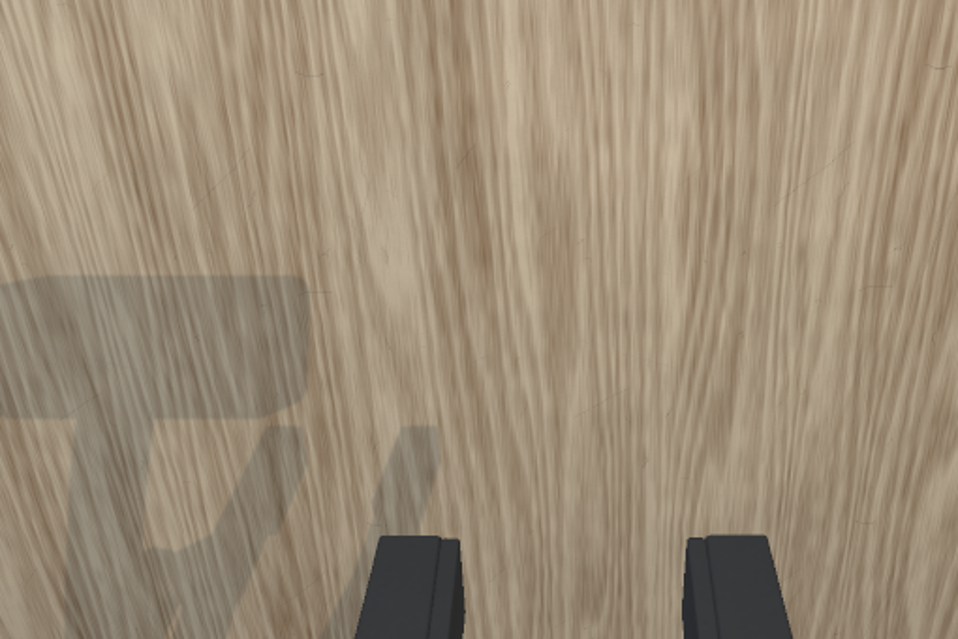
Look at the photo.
Measured sideways from the fingers, the position of point x=927, y=386 is 14.4cm right.
Measured sideways from the fingers, the position of point x=682, y=309 is 4.3cm right.
Along the gripper's pointing direction, point x=927, y=386 lies ahead of the fingertips by 26.1cm.
Moving straight along its axis, the tool tip reaches the level of point x=682, y=309 after 26.3cm.
